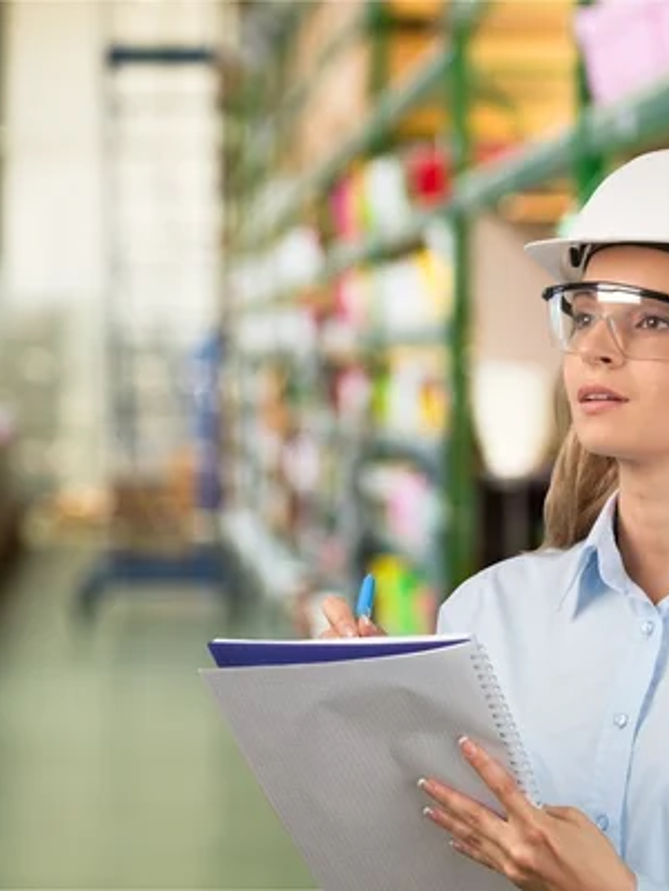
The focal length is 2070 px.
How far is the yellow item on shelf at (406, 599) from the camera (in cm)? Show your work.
Edge pixels: (399, 555), (399, 635)
Real size: about 27.9 cm
Apparent size = 635 - 555 = 80 px
Depth = focal length * real size / apparent size = 2070 * 27.9 / 80 = 721.9 cm
